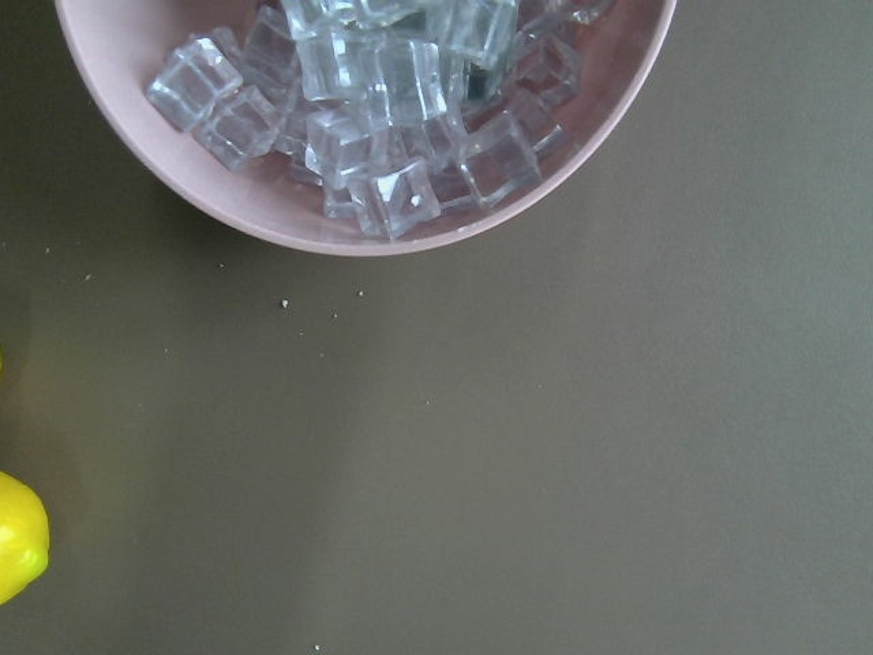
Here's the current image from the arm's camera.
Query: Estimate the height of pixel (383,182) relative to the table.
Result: roughly 0.078 m
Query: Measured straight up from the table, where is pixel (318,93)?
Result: roughly 0.076 m
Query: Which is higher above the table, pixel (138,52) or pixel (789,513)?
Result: pixel (138,52)
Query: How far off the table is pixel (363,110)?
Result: roughly 0.080 m
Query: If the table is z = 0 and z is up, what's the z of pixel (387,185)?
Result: roughly 0.078 m
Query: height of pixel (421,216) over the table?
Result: roughly 0.070 m
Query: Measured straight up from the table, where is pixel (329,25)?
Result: roughly 0.083 m
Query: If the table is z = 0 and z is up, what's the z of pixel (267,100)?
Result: roughly 0.050 m
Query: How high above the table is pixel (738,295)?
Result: roughly 0.000 m
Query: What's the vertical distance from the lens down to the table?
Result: roughly 0.294 m
